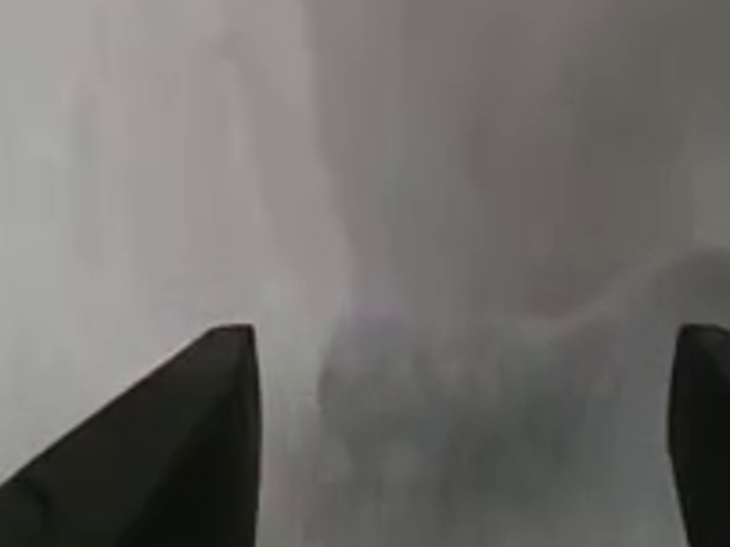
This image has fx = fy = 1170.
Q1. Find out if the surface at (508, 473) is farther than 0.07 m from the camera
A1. yes

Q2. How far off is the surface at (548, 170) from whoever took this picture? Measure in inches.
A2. 6.9 in

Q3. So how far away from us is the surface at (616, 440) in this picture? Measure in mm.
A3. 164 mm

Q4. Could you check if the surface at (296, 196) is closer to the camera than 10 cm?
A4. no

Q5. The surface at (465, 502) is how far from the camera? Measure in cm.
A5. 16.0 cm

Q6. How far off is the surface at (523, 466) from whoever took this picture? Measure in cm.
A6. 16.2 cm

